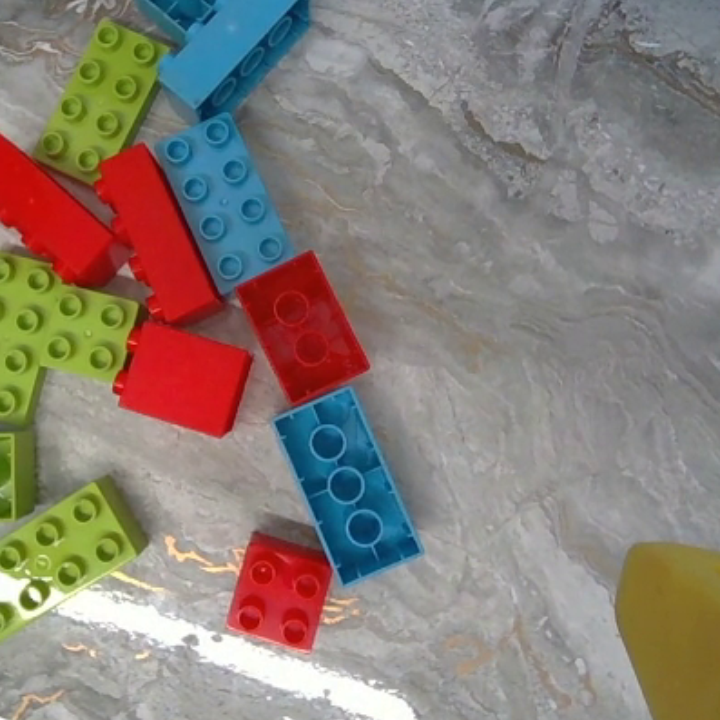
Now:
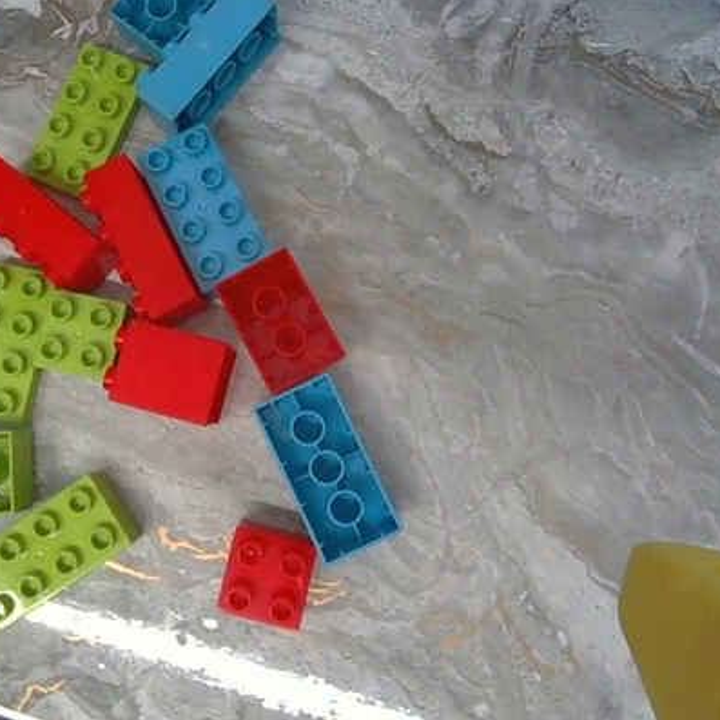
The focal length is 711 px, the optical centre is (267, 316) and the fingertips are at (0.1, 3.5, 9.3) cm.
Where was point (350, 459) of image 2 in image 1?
[370, 475]
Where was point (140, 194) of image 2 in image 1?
[158, 187]
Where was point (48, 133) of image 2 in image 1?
[59, 115]
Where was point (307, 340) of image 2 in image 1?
[330, 349]
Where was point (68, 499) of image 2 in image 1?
[72, 508]
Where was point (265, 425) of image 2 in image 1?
[283, 437]
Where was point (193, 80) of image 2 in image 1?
[218, 66]
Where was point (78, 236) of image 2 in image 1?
[90, 229]
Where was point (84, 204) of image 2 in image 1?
[97, 193]
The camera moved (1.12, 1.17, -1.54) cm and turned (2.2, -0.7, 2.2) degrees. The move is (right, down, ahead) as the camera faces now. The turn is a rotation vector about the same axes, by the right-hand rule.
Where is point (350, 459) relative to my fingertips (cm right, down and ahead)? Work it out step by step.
In image 1: (370, 475)
Lens distortion: small
Without the rotation = (370, 475) rotated by (-2.2, 0.7, -2.2) degrees = (387, 500)
Parallax in y = 500 − 459 = 41 px
Pixels from centre = 500 − 316 = 184 px
Depth = (focal length × move down − pixels from centre × move ahead) ÷ parallax = (711 × 1.17 − 184 × (-1.54)) ÷ 41 = (831.87 − (-283.36)) ÷ 41 = 1115.23 ÷ 41 = 27.2 cm
Right of the camera = (x − centre x) × depth ÷ focal length = (350 − 267) × 27.2 ÷ 711 = 3.2 cm
Down from the camera = (y − centre y) × depth ÷ focal length = (459 − 316) × 27.2 ÷ 711 = 5.5 cm
Offset = (right, down, depth) − fingertips = (3.2, 5.5, 27.2) − (0.1, 3.5, 9.3) = (3.1, 2.0, 17.9) cm
Between the fingers? no
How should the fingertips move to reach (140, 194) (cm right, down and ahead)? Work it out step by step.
In image 1: (158, 187)
Lens distortion: small
Without the rotation = (158, 187) rotated by (-2.2, 0.7, -2.2) degrees = (163, 219)
Parallax in y = 219 − 194 = 25 px
Pixels from centre = 219 − 316 = -97 px
Depth = (focal length × move down − pixels from centre × move ahead) ÷ parallax = (711 × 1.17 − (-97) × (-1.54)) ÷ 25 = (831.87 − 149.38) ÷ 25 = 682.49 ÷ 25 = 27.3 cm
Right of the camera = (x − centre x) × depth ÷ focal length = (140 − 267) × 27.3 ÷ 711 = -4.9 cm
Down from the camera = (y − centre y) × depth ÷ focal length = (194 − 316) × 27.3 ÷ 711 = -4.7 cm
Offset = (right, down, depth) − fingertips = (-4.9, -4.7, 27.3) − (0.1, 3.5, 9.3) = (-5.0, -8.2, 18.0) cm
Between the fingers? no
